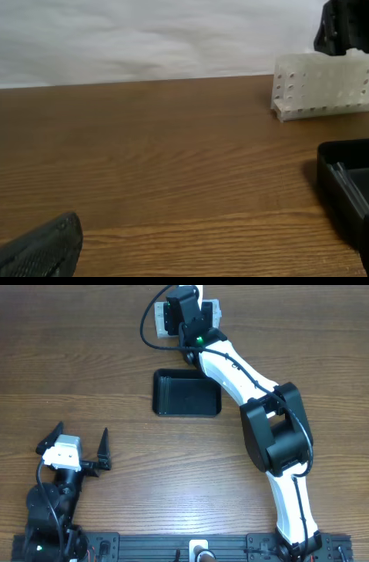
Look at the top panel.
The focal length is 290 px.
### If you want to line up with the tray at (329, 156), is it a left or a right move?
right

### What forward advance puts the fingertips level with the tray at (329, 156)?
24.0 cm

